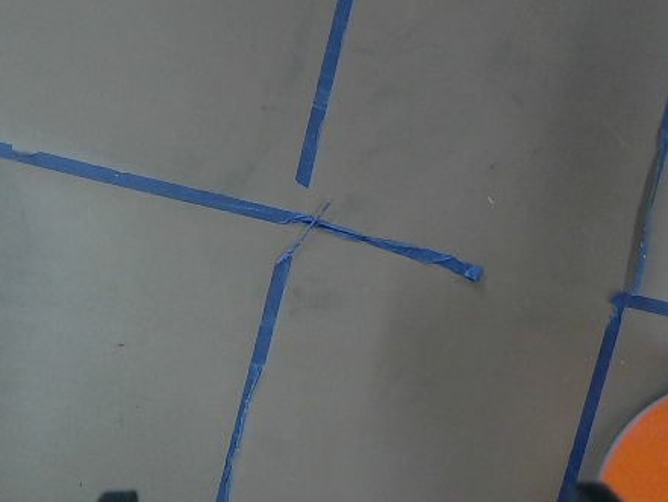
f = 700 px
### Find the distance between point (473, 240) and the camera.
~48.6 centimeters

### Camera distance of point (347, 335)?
~48.3 centimeters

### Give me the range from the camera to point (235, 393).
~47.7 centimeters

